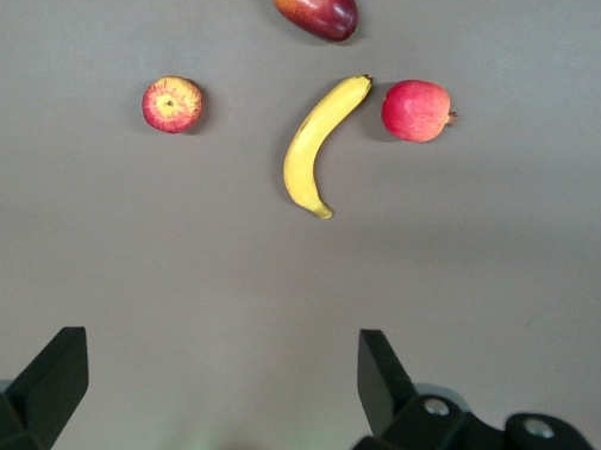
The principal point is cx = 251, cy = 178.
> Find the displacement vector from the gripper fingertips to the apple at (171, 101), in meters, with components along the camera axes, x right, y down, z forward.
(-0.086, -0.156, 0.396)
